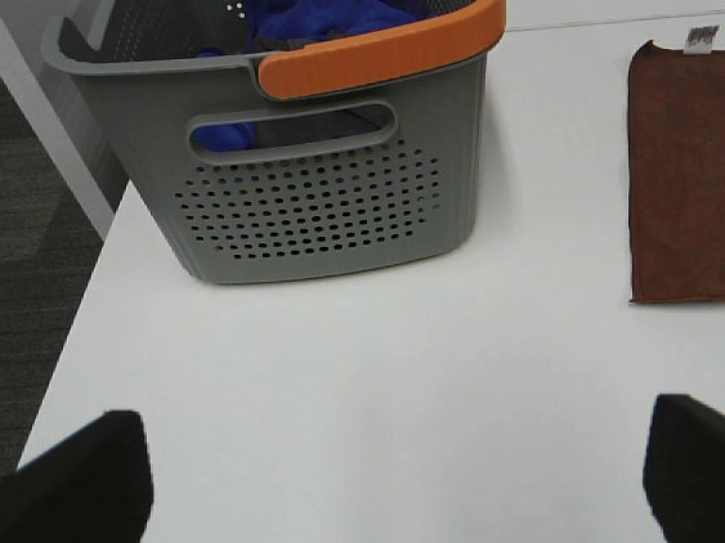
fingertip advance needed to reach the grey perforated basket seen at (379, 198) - 31 cm
